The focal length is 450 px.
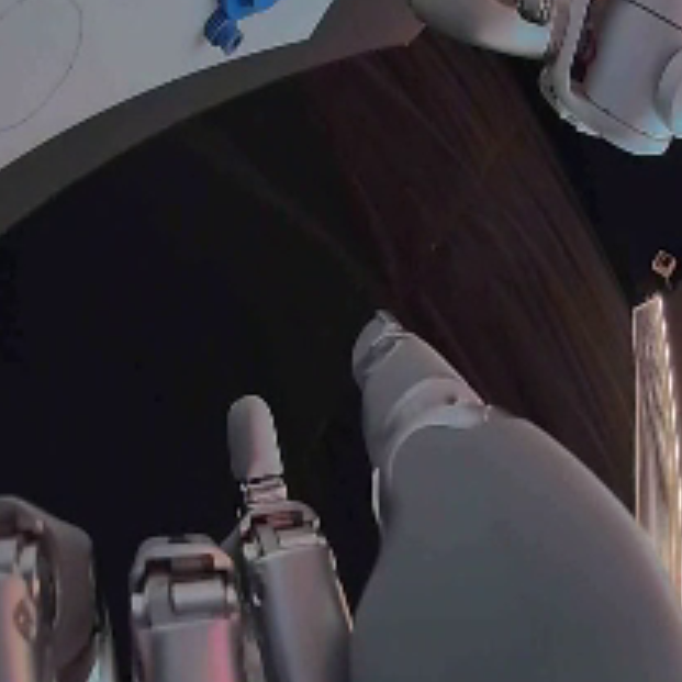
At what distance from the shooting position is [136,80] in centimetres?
27.6

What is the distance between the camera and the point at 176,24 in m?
0.27

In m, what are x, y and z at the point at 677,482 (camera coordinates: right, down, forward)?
(1.570, 0.442, 1.658)

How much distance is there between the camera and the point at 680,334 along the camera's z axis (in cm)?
229.5

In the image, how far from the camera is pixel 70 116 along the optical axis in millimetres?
243

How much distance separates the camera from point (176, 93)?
36.1 cm

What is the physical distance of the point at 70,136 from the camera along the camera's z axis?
0.904ft

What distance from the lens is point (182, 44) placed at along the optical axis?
289 mm

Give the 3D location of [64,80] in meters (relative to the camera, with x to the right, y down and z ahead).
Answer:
(-0.150, -0.123, 0.215)

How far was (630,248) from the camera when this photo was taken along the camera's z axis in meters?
2.78

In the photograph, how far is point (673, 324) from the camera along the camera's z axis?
2.41m
